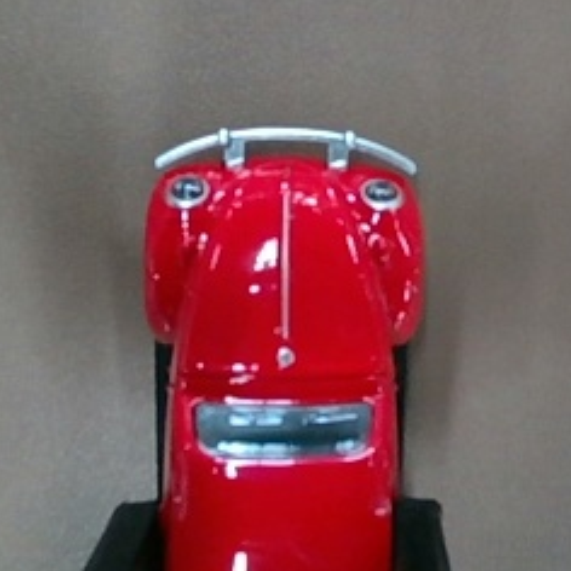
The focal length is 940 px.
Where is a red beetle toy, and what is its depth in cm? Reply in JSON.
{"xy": [284, 260], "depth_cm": 13.9}
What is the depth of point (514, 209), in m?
0.165
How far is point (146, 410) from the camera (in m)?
0.168
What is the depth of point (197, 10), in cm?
15.7
